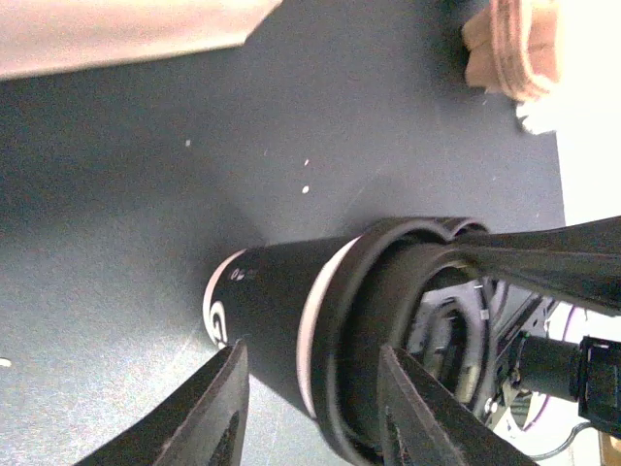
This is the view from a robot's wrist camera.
### From where the camera stands, is the spot at <259, 63> or the spot at <389, 75> closer? Answer in a sentence.
Out of the spot at <259, 63> and the spot at <389, 75>, closest to the camera is the spot at <259, 63>.

### From where the camera stands, is the spot at <560, 367> or the spot at <372, 426> closer? Answer in a sentence.
Out of the spot at <560, 367> and the spot at <372, 426>, closest to the camera is the spot at <372, 426>.

### From where the camera stands, is the spot at <606, 212> or the spot at <230, 353> closer? Answer in a sentence.
Out of the spot at <606, 212> and the spot at <230, 353>, closest to the camera is the spot at <230, 353>.

